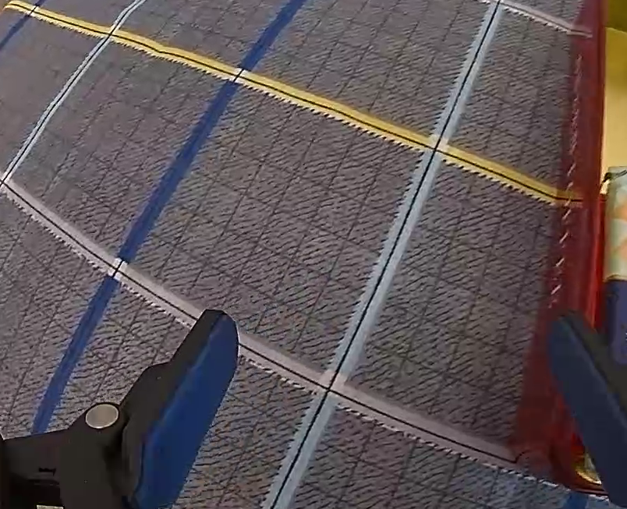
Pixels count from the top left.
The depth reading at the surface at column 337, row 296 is 0.18 m.
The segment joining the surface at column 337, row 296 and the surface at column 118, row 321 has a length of 0.09 m.
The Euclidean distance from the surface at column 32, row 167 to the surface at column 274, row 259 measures 0.15 m.
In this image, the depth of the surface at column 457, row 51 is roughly 0.22 m.
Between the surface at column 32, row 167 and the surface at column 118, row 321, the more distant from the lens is the surface at column 32, row 167.
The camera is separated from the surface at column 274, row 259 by 0.19 m.
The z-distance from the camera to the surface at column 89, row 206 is 0.21 m.
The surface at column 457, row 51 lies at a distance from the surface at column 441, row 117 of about 0.04 m.
